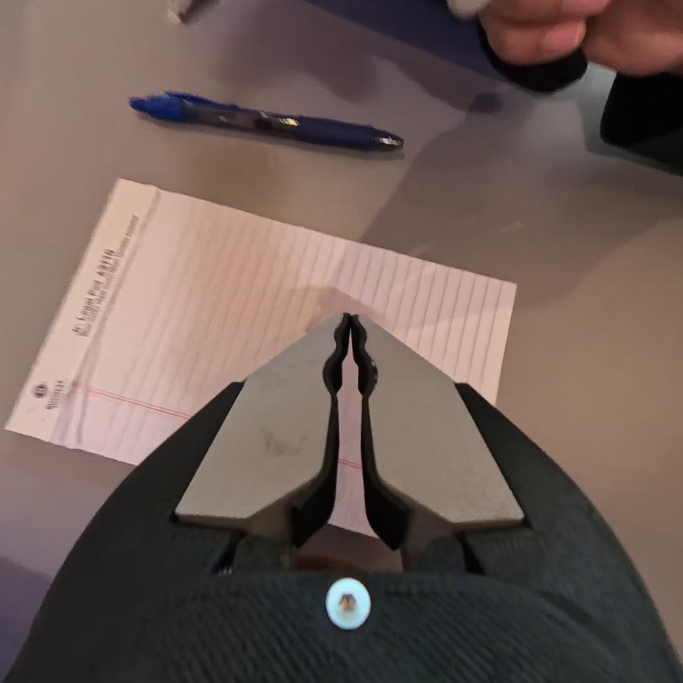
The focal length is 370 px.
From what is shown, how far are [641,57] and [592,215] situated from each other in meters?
0.068

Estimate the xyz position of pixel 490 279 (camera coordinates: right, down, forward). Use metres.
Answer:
(0.075, -0.030, 0.181)

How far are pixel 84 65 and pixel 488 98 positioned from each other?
0.223 meters

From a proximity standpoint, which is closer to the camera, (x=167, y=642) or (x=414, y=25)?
(x=167, y=642)

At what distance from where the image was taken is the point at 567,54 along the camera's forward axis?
143 millimetres

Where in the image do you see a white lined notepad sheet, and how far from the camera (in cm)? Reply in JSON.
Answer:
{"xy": [208, 314], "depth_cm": 17.7}

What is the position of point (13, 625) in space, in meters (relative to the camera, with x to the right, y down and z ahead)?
(-0.131, 0.114, 0.149)

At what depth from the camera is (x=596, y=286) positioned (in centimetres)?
18.0

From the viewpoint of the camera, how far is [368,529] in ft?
0.509

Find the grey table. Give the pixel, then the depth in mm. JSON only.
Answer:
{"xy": [624, 337], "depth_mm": 174}

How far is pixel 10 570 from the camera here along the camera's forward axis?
6.04 inches

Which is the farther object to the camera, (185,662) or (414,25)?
(414,25)

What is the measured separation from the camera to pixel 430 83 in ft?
0.677

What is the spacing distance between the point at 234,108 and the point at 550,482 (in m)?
0.214

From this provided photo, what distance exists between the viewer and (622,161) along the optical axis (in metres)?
0.195

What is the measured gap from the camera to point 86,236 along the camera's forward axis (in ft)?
0.611

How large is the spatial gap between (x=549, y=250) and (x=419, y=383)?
0.137 m

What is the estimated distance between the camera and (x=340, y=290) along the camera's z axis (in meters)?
0.179
